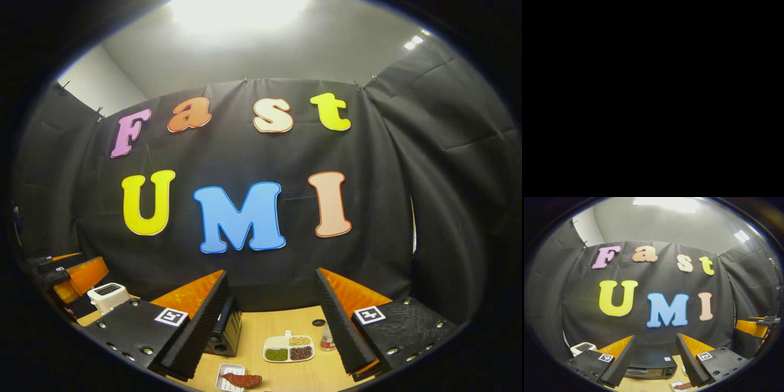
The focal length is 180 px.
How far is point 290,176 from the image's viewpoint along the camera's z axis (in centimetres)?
69.8

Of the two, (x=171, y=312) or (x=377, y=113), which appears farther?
(x=377, y=113)

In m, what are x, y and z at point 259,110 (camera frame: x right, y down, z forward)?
(-0.008, -0.464, 0.737)

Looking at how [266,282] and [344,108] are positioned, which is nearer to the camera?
[266,282]

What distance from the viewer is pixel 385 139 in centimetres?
65.3

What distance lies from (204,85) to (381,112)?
99.5cm

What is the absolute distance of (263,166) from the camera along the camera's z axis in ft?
2.31

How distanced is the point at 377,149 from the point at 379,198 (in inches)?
10.92

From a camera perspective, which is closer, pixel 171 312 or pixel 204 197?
pixel 171 312

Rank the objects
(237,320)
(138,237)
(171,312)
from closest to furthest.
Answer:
(171,312), (237,320), (138,237)

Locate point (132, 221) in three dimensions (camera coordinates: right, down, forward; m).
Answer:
(-0.580, 0.124, 0.617)

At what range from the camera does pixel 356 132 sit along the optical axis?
718mm

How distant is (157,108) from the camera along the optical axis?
710mm

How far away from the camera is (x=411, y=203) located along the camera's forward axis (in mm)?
582

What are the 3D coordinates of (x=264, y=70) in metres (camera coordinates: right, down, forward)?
(0.016, -1.465, 1.335)

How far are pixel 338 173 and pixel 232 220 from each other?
502 mm

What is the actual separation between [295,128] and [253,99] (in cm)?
28.4

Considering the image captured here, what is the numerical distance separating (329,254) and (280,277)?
0.761 feet

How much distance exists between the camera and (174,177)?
2.202ft

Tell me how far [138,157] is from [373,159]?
1.11m

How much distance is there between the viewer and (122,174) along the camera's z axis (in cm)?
64.2

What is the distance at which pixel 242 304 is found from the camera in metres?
0.61

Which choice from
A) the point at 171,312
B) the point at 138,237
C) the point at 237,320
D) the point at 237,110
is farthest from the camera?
the point at 237,110
